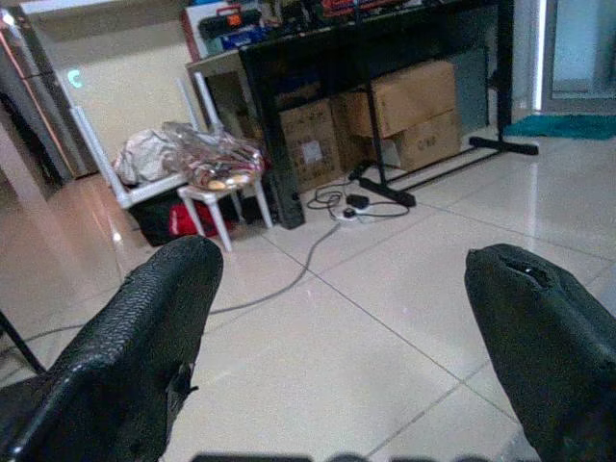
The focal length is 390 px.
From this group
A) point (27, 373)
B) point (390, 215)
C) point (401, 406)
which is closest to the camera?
point (401, 406)

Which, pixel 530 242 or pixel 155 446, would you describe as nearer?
pixel 155 446

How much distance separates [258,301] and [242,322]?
8.9 cm

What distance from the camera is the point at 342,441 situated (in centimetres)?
71.3

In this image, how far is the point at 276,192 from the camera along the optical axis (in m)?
1.461

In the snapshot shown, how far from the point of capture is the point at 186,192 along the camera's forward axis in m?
1.459

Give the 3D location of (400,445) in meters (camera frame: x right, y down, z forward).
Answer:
(0.153, 0.376, 0.683)

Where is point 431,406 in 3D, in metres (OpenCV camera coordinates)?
(0.223, 0.333, 0.737)

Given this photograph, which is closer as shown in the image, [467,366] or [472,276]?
[472,276]

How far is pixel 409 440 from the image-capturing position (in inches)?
27.05

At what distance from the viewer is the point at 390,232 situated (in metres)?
1.320

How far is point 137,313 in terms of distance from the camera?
65 millimetres

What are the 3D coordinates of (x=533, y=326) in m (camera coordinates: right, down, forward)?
(0.042, 0.018, 0.074)

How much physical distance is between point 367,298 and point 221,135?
713 mm

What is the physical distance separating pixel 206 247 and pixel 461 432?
739mm

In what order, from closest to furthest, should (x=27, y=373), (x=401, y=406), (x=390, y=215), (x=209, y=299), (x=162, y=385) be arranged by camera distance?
(x=162, y=385) → (x=209, y=299) → (x=401, y=406) → (x=27, y=373) → (x=390, y=215)

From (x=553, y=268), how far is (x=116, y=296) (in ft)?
0.287

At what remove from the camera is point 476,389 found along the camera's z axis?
0.748m

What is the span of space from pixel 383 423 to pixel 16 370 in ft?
3.455

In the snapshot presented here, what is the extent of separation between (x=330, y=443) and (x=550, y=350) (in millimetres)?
741

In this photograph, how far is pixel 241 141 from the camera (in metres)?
1.374

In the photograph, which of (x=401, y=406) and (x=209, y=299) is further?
(x=401, y=406)

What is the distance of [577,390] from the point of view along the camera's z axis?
0.207 feet
